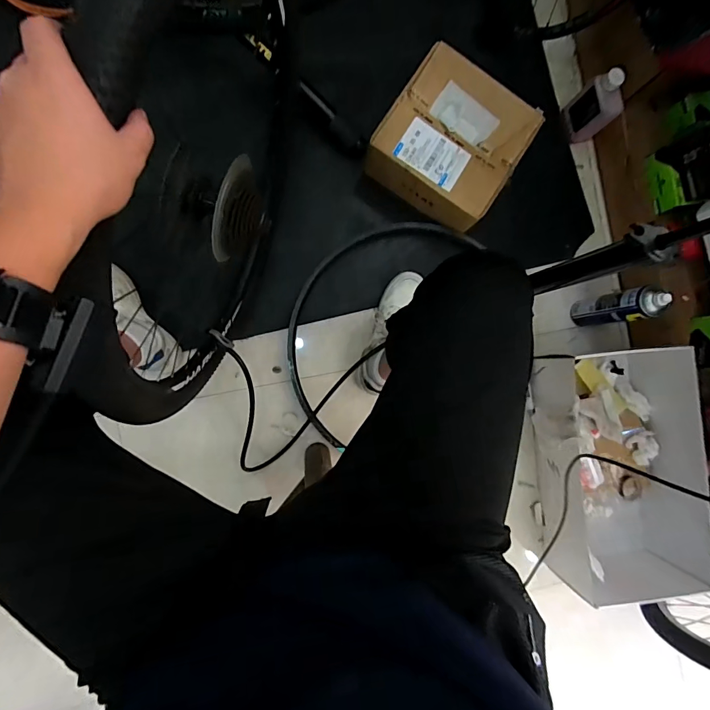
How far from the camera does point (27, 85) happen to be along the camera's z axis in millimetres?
253

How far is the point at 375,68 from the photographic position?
982mm

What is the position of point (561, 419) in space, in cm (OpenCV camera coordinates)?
(42.9, 13.4, 85.5)

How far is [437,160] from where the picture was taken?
0.851m

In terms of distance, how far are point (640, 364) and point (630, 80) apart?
61.7 centimetres

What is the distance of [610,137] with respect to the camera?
0.970 m

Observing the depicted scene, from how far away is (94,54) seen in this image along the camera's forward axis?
0.914ft

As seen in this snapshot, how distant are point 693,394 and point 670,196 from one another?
42.1 centimetres

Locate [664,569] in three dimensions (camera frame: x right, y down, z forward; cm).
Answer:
(69.9, 48.5, 93.1)

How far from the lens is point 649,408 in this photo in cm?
97.2

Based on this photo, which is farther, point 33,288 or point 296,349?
point 296,349

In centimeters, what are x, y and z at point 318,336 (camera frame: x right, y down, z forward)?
(-8.3, -4.2, 92.6)

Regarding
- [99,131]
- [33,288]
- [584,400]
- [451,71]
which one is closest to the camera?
[33,288]

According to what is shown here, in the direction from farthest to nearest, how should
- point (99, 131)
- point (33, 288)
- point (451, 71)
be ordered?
point (451, 71) → point (99, 131) → point (33, 288)

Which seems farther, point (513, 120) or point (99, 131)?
point (513, 120)

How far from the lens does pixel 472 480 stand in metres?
0.444

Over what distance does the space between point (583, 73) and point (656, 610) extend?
48.77 inches

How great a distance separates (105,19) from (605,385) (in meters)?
1.080

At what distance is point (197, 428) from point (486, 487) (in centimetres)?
67.3

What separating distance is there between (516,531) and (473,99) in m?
0.991

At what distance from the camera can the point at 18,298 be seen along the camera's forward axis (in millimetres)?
232

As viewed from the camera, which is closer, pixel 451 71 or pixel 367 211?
pixel 451 71

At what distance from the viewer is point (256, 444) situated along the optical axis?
0.907 m
